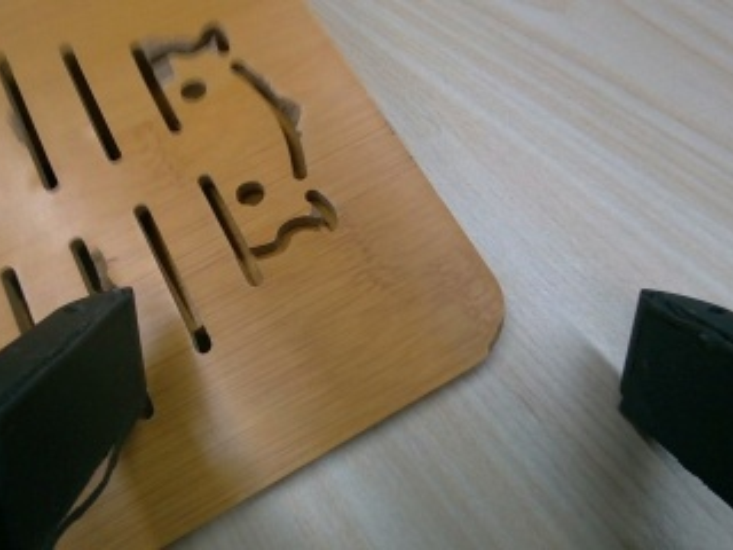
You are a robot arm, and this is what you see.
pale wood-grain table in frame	True
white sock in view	False
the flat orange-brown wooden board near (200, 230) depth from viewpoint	0.107 m
